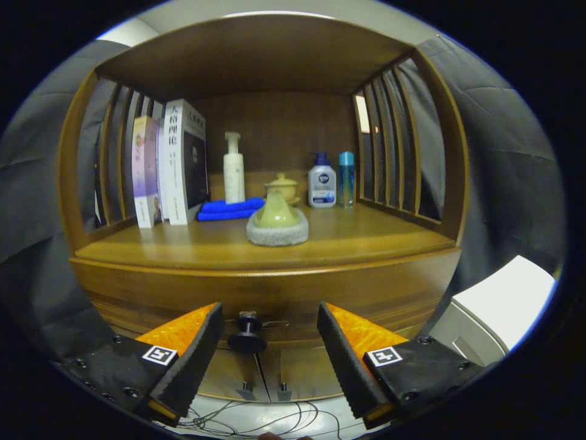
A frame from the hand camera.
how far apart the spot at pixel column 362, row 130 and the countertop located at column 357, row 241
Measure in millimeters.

about 386 mm

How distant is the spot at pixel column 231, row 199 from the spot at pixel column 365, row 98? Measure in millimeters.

about 427 mm

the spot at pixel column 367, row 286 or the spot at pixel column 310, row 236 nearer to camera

the spot at pixel column 367, row 286

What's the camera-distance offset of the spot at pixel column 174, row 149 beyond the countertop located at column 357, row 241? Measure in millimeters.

about 44 mm

